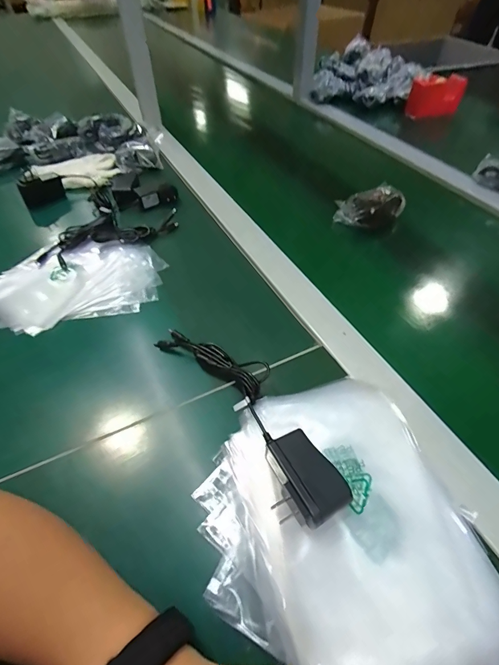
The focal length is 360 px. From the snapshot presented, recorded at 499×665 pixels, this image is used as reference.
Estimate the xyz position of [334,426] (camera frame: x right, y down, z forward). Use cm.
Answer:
(8.4, 9.3, 35.9)

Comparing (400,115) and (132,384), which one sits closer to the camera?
(132,384)

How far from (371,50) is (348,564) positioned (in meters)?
1.331

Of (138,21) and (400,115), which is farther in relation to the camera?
(400,115)

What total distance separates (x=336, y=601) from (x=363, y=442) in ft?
0.428

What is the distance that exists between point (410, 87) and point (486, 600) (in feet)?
3.723

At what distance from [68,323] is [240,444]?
28.4cm

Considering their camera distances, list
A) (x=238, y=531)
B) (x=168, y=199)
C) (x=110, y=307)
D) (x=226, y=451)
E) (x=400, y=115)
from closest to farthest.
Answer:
(x=238, y=531)
(x=226, y=451)
(x=110, y=307)
(x=168, y=199)
(x=400, y=115)

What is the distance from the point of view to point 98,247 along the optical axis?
1.889 ft

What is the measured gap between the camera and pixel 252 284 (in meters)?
0.611

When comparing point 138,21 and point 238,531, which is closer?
point 238,531

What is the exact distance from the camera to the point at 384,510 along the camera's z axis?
30.3 cm

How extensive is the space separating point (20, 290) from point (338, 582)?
0.522 m

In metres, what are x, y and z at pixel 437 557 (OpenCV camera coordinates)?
(0.144, 0.172, 0.277)

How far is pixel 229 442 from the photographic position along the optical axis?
0.361 metres

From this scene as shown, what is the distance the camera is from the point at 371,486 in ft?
1.038

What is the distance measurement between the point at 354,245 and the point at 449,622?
540 mm

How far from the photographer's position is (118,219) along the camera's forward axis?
636 mm

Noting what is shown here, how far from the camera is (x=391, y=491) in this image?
31.3cm

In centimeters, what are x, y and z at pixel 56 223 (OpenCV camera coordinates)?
(-33.7, -19.1, 63.5)

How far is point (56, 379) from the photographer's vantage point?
0.506m

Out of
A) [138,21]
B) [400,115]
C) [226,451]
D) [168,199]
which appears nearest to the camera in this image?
[226,451]

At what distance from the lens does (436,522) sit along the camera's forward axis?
0.293 m
